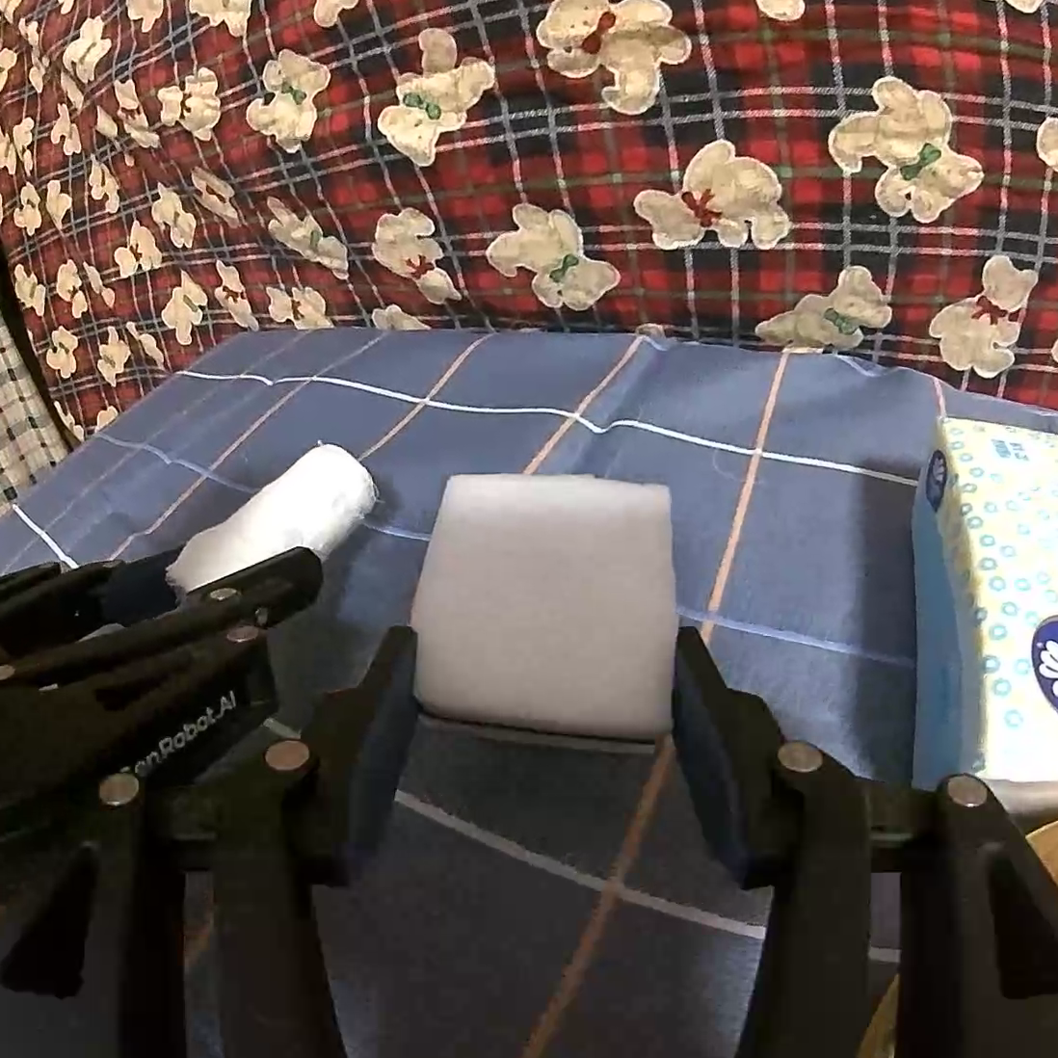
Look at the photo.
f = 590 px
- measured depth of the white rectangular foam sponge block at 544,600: 11.6 centimetres
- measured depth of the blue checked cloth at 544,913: 11.5 centimetres
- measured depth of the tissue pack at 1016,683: 8.8 centimetres
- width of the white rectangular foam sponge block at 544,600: 5.3 centimetres
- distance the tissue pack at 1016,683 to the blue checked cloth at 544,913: 11.8 centimetres
